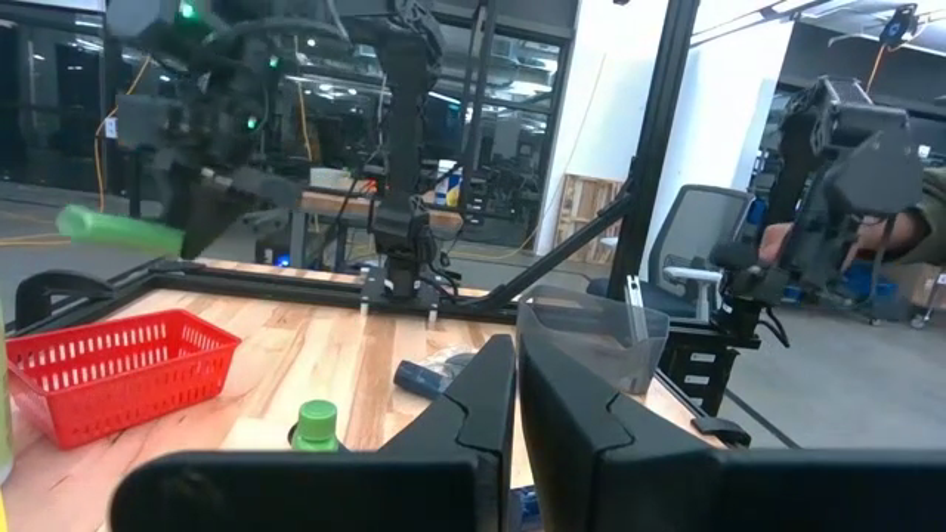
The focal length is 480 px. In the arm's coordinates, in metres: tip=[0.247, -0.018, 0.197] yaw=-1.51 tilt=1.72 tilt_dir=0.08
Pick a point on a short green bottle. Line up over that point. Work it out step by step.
Short green bottle: pixel (314, 436)
Going straight down, the gripper lands: below the image
Gap right in the image: about -0.091 m
Gap up in the image: about 0.163 m
Image right, in the arm's axes = (cos(yaw), sin(yaw)) = (cos(-1.51), sin(-1.51)) = (0.061, -0.998)
Image up, in the arm's axes = (-sin(yaw), cos(yaw)) = (0.998, 0.061)
Move = gap right * image right + gap up * image up = -0.091 * (0.061, -0.998) + 0.163 * (0.998, 0.061) = (0.157, 0.101) m
New position = tip + move = (0.247, -0.018) + (0.157, 0.101) = (0.404, 0.083) m
Length of the move = sqrt(0.157^2 + 0.101^2) = 0.187 m
Lined up before moving (within 0.02 m)? 0.187 >= 0.02, so no
